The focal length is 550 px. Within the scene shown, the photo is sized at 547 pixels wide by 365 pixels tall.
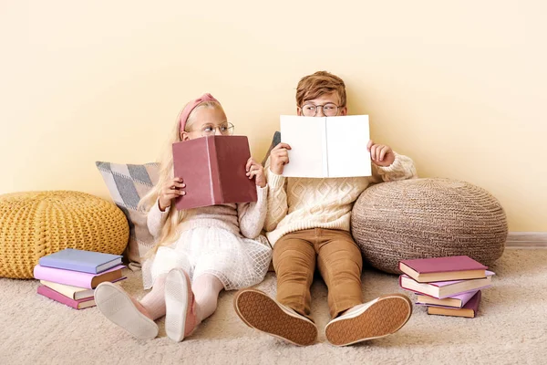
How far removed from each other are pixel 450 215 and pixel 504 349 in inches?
20.3

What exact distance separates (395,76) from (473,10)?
377 millimetres

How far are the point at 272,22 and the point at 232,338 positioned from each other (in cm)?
128

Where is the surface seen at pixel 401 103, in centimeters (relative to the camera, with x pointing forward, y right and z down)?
(215, 50, -31)

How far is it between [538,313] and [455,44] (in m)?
1.09

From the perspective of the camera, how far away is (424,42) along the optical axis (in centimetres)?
212

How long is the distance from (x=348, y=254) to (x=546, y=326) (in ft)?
1.86

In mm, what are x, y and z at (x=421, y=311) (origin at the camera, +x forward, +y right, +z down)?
(1503, 404, 352)

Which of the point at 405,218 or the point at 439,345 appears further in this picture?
the point at 405,218

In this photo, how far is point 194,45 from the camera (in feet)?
7.11

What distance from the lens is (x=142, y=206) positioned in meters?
2.04

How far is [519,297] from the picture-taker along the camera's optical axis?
5.26 feet

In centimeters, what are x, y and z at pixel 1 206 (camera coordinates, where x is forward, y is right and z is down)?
(187, -92, 8)

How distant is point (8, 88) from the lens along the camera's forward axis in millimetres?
2219

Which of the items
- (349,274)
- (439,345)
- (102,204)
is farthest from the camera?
(102,204)

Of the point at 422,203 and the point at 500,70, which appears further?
the point at 500,70

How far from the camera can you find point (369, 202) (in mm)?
1818

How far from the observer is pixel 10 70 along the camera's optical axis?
2215 mm

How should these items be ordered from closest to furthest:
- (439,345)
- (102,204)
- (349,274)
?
(439,345)
(349,274)
(102,204)

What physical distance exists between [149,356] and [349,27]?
1439 millimetres

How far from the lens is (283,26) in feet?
7.00

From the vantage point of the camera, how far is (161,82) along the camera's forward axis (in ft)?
7.18

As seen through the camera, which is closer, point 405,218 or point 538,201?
point 405,218
